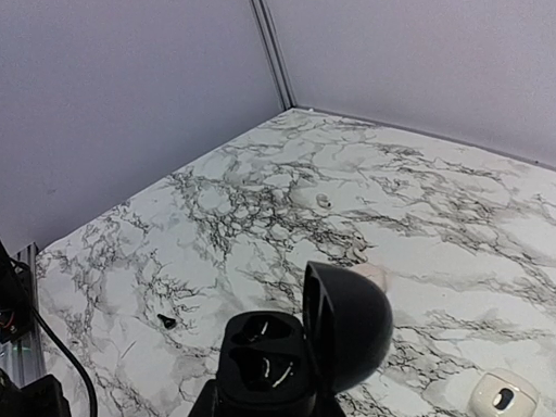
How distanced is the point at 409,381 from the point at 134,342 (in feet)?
1.016

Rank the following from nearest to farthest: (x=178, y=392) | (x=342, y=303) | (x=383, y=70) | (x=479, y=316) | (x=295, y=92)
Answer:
(x=342, y=303), (x=479, y=316), (x=178, y=392), (x=383, y=70), (x=295, y=92)

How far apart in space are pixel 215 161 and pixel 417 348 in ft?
1.920

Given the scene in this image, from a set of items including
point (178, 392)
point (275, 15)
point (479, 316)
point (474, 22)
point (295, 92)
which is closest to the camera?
point (479, 316)

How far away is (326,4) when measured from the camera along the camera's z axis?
27.17 inches

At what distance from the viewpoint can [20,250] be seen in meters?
0.698

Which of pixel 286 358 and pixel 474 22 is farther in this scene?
pixel 474 22

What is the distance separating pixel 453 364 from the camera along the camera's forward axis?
28.4 centimetres

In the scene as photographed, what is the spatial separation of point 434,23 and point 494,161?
0.241 meters

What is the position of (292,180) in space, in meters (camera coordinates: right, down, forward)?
(0.024, -0.046, 0.625)

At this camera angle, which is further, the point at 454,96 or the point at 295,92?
the point at 295,92

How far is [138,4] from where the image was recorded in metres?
0.693

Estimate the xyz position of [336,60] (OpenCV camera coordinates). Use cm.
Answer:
(12.8, -32.1, 76.6)

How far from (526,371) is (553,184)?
299 mm

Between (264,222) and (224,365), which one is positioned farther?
(264,222)

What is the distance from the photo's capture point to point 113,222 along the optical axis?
684 mm

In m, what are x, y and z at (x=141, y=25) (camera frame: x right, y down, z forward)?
(-0.295, -0.401, 0.715)

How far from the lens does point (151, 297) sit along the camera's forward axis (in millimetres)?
470

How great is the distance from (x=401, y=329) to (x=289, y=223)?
0.783 ft

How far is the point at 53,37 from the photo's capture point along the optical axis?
61.3cm

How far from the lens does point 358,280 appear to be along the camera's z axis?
0.082 m

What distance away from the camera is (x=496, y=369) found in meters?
0.263

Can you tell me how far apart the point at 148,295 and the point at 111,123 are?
45.1 cm
